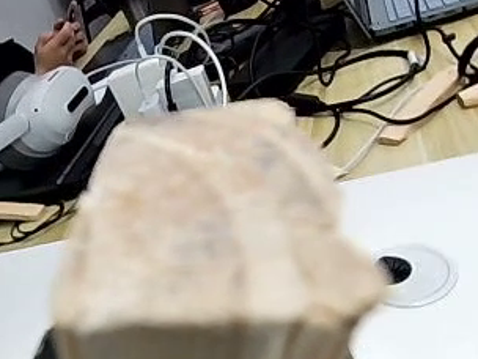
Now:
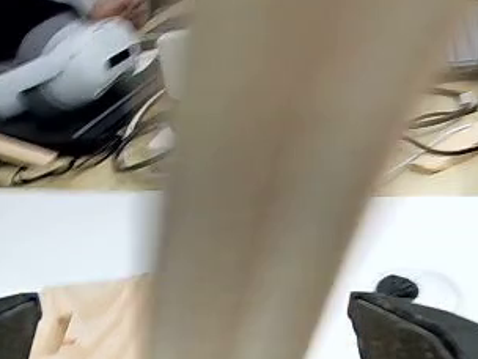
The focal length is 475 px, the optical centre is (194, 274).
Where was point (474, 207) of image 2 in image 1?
[443, 170]
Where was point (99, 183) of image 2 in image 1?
hidden
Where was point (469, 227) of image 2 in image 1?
[443, 191]
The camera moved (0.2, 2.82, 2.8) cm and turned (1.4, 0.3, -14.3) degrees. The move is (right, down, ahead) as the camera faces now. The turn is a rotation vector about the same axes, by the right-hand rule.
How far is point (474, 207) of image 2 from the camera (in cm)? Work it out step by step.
Match in image 1: (443, 170)
Lens distortion: small
With the camera's turn undone = (443, 170) rotated by (-1.4, -0.3, 14.3) degrees = (455, 246)
Parallax in y = 246 − 207 = 39 px
Pixels from centre = 246 − 274 = -28 px
Depth = (focal length × move down − pixels from centre × move ahead) ÷ parallax = (475 × 2.82 − (-28) × 2.8) ÷ 39 = (1339.5 − (-78.4)) ÷ 39 = 1417.9 ÷ 39 = 36.4 cm
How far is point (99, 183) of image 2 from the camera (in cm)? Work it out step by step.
Match in image 1: hidden, so can't triangulate
Depth by eye ≈ 53.9 cm
